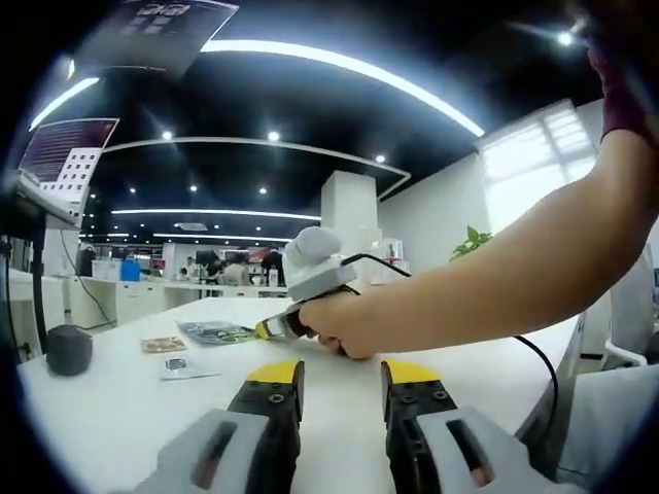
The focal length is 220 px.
**Give the depth of point (359,128) relative to the camera.**
231 cm

**Roughly how far is point (359,128) from point (340,177) in the actual scene?**
96 cm

**Compare point (189,317) with point (340,177): which one is closer to the camera?**
Point (189,317)

**What's the distance from my viewpoint to point (389,338)?**
18 cm

**Point (304,182) vs point (176,348), which is nearer the lens?**
Point (176,348)

**For this image, determine the depth of point (426,171).**
304 cm

